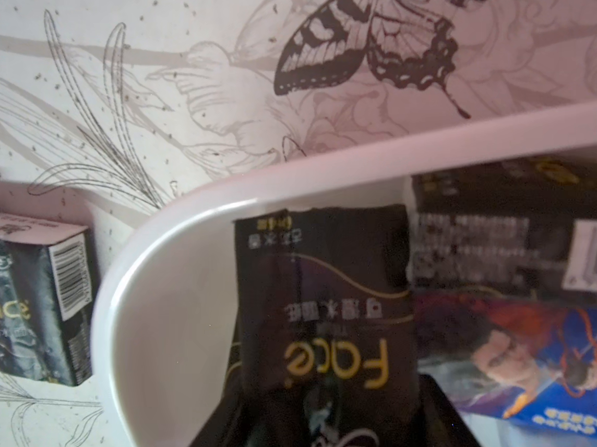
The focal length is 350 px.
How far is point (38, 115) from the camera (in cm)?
14.2
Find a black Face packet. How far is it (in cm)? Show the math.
Position in the image: (330, 379)
Opposite edges: (241, 363), (415, 357)
Apparent span = √((415 - 241)² + (363 - 357)²) = 174 px
Physical span ≈ 4.0 cm
Depth = focal length × physical span / apparent span = 350 × 4.0 / 174 = 8.0 cm
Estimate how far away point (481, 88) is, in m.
0.113
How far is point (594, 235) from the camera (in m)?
0.069
